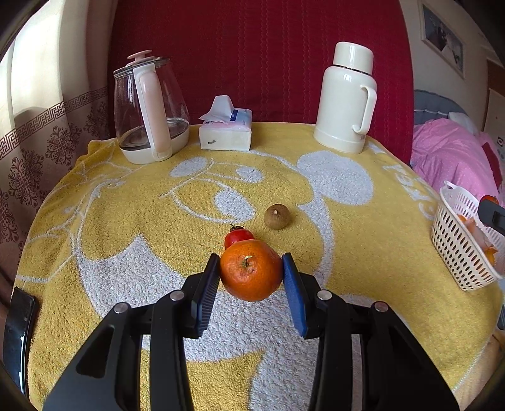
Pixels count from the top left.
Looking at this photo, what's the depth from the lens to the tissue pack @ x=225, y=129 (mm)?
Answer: 314 mm
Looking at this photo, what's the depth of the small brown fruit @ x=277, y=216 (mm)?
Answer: 191 mm
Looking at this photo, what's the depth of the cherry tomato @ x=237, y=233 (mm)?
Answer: 167 mm
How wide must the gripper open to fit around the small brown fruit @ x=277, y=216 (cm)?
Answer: 2.9 cm
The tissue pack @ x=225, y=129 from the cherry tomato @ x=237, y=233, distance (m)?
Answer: 0.218 m
